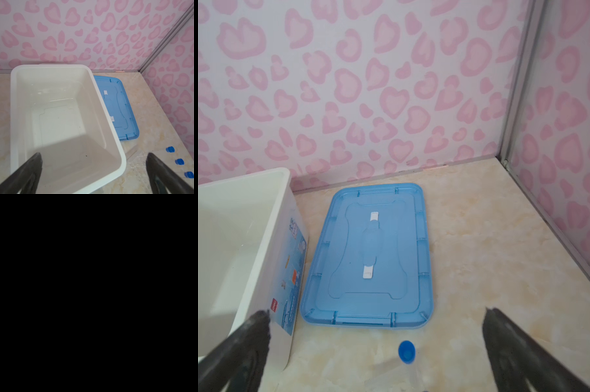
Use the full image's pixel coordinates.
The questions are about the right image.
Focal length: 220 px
- After going 100 millimetres forward, am I still short of the blue lid seen at (368, 258)?
- Yes.
- What's the sideways correction so the jaws line up with the blue lid seen at (368, 258) (mm)?
- Left: 10 millimetres.
